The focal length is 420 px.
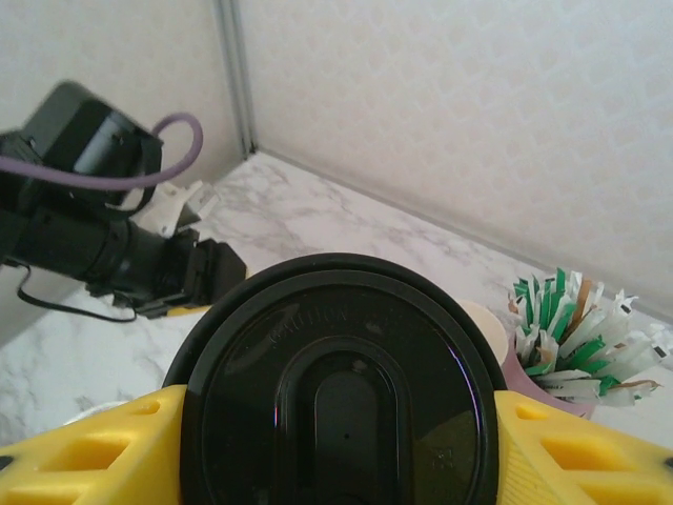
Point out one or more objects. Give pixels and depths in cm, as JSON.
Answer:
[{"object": "takeout coffee", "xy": [342, 389], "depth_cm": 8.8}]

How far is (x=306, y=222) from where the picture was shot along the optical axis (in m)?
0.803

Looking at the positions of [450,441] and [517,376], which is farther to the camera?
[517,376]

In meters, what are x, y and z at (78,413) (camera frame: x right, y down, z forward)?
(-0.348, 0.213, 0.554)

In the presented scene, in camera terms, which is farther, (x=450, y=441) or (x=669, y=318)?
(x=669, y=318)

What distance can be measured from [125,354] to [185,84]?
498 millimetres

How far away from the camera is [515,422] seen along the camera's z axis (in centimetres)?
7.8

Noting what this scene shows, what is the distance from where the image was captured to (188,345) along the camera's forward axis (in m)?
0.092

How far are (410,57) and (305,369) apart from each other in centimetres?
65.5

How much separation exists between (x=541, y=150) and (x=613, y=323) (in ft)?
1.020

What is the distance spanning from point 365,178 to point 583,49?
1.458 feet

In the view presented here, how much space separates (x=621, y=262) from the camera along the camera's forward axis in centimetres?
67.2

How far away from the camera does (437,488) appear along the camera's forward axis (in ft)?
0.270

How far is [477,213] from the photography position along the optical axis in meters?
0.766

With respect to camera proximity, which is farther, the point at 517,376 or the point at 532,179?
the point at 532,179

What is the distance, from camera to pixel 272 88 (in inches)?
33.50

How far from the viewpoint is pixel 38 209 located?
260mm

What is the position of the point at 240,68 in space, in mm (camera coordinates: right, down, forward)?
(-198, -385, 850)
